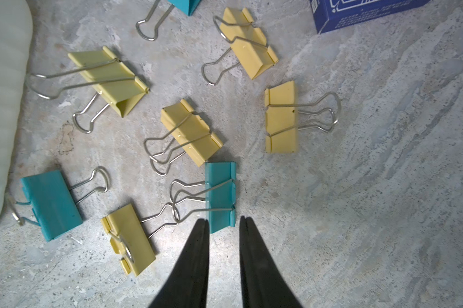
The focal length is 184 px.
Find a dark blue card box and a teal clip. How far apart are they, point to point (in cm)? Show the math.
Dark blue card box: pixel (366, 7), depth ≈ 14.6 cm
Teal clip: pixel (220, 197), depth ≈ 15.3 cm
Offset in the image plane ≈ 18.4 cm
Depth offset = 15.3 - 14.6 = 0.7 cm
Straight-line distance = sqrt(offset in the image plane^2 + depth offset^2) = sqrt(18.4^2 + 0.7^2) = 18.4 cm
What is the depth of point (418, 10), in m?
0.167
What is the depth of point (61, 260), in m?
0.160
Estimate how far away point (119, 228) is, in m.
0.151
